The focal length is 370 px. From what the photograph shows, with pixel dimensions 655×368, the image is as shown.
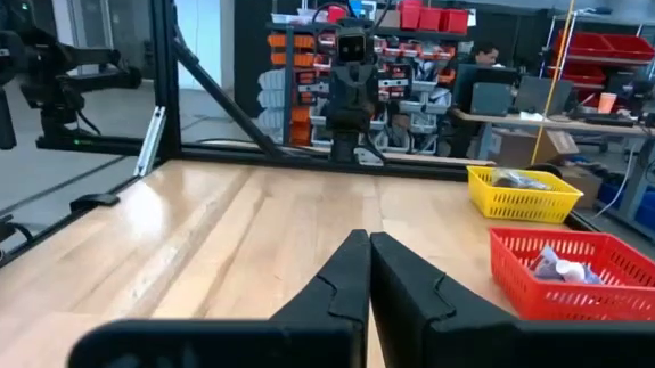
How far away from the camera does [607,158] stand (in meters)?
2.841

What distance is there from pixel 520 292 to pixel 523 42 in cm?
375.2

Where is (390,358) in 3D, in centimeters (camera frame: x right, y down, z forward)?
(1.4, 3.9, 8.2)

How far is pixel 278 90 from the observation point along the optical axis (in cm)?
264.2

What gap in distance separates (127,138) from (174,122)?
0.394 ft

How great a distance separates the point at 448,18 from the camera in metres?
2.215

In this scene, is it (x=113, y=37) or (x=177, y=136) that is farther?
(x=113, y=37)

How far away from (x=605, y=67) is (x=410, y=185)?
398.6cm

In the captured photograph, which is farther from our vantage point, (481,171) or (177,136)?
(177,136)

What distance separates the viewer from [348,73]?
0.584 meters

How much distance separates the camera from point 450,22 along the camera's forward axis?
221.4cm

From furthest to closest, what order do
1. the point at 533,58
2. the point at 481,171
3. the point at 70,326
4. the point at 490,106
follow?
the point at 533,58 > the point at 490,106 > the point at 481,171 > the point at 70,326

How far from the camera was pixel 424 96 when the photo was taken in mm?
2225

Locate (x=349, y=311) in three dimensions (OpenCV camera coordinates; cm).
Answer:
(0.4, 2.1, 6.1)

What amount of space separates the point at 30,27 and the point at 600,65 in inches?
173.46

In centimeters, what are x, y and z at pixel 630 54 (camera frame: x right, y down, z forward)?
(289.1, -123.9, 347.3)

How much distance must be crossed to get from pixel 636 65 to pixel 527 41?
115.1 centimetres

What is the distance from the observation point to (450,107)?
223.0 centimetres

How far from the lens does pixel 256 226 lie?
0.511 m

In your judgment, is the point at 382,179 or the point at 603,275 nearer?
the point at 603,275

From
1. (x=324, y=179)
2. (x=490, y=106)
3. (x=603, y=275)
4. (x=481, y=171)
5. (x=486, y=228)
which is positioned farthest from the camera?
(x=490, y=106)

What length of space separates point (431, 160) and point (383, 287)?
2.526 feet

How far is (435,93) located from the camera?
7.251ft
